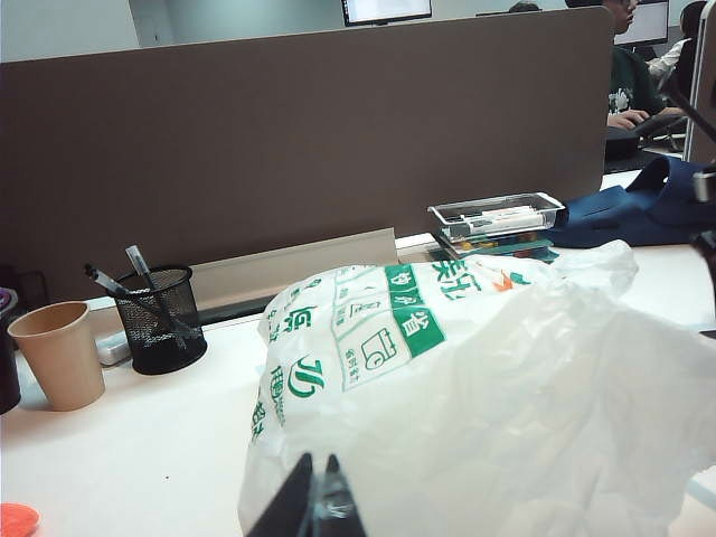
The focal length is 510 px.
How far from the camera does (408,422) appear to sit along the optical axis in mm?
258

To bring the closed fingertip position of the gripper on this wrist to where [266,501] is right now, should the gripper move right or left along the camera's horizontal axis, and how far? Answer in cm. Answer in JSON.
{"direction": "left", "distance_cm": 4.2}

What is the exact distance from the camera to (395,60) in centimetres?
74.4

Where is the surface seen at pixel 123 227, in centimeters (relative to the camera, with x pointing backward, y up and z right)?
(-71.5, 5.9, -34.2)

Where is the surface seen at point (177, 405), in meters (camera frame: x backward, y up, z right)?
(-0.506, -0.135, -0.189)

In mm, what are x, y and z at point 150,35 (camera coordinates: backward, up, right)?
(-4486, 2063, -1907)

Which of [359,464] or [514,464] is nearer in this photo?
[359,464]

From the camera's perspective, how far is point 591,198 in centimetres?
80.6

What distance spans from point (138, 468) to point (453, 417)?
301mm

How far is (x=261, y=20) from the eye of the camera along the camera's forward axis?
14.606ft

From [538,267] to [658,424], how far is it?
180 mm

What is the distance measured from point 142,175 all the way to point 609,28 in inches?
29.76

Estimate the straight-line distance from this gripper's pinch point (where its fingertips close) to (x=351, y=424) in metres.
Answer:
0.173

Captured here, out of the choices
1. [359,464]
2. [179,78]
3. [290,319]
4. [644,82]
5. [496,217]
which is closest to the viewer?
[359,464]

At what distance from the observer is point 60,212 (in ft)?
2.242

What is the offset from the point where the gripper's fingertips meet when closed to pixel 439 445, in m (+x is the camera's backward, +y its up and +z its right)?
(-0.163, -0.051, 0.045)

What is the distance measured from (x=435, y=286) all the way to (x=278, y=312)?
0.143m

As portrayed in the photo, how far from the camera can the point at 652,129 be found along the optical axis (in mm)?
1383

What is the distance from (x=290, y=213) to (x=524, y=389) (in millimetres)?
565

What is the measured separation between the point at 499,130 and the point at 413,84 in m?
0.169

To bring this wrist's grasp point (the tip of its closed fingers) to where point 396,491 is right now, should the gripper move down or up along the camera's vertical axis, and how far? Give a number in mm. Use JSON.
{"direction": "down", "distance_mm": 70}

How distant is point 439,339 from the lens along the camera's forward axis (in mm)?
279

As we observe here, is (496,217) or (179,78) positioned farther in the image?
(496,217)

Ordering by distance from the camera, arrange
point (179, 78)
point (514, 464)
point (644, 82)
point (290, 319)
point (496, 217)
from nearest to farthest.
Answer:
point (514, 464) < point (290, 319) < point (179, 78) < point (496, 217) < point (644, 82)

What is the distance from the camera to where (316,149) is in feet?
2.478

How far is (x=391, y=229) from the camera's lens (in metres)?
0.798

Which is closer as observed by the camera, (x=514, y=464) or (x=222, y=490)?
(x=514, y=464)
